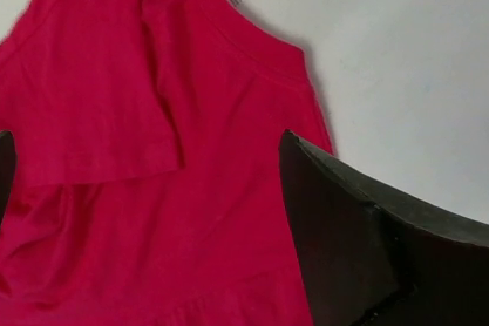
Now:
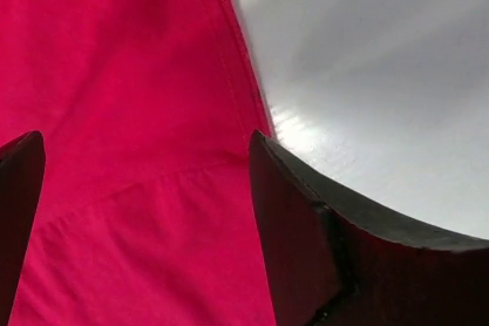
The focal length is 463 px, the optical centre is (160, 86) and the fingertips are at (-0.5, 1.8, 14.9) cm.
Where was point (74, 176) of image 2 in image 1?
[220, 264]
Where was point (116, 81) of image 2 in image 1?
[261, 200]
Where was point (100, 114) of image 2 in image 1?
[246, 220]
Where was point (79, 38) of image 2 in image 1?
[242, 171]
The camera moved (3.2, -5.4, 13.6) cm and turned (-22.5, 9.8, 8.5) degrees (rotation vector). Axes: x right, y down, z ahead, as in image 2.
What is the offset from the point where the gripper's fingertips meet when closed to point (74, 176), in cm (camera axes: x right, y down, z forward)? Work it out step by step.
Match in image 1: (220, 264)
Lens distortion: small
With the camera's turn undone = (220, 264) rotated by (22.5, -9.8, -8.5) degrees = (149, 69)
Disparity in y = 69 − 176 = -107 px
Pixels from centre = 69 − 86 = -17 px
Depth = (focal length × move down − pixels from centre × move ahead) / disparity = (463 × (-5.4) − (-17) × 13.6) / (-107) = (-2500.2 − (-231.2)) / (-107) = -2269 / (-107) = 21.2 cm
Right of the camera = (x − centre x) × depth / focal length = (74 − 160) × 21.2 / 463 = -3.9 cm
Down from the camera = (y − centre y) × depth / focal length = (176 − 86) × 21.2 / 463 = 4.1 cm
Offset = (right, down, depth) − fingertips = (-3.9, 4.1, 21.2) − (-0.5, 1.8, 14.9) = (-3.4, 2.3, 6.3) cm
If I closed now, would that point be between the fingertips? no
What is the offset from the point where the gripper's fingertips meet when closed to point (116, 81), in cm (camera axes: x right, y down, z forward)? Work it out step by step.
Match in image 1: (261, 200)
Lens distortion: small
With the camera's turn undone = (261, 200) rotated by (22.5, -9.8, -8.5) degrees = (181, 5)
Disparity in y = 5 − 81 = -76 px
Pixels from centre = 5 − 86 = -81 px
Depth = (focal length × move down − pixels from centre × move ahead) / disparity = (463 × (-5.4) − (-81) × 13.6) / (-76) = (-2500.2 − (-1101.6)) / (-76) = -1398.6 / (-76) = 18.4 cm
Right of the camera = (x − centre x) × depth / focal length = (116 − 160) × 18.4 / 463 = -1.7 cm
Down from the camera = (y − centre y) × depth / focal length = (81 − 86) × 18.4 / 463 = -0.2 cm
Offset = (right, down, depth) − fingertips = (-1.7, -0.2, 18.4) − (-0.5, 1.8, 14.9) = (-1.2, -2.0, 3.5) cm
If I closed now, would that point be between the fingertips? no
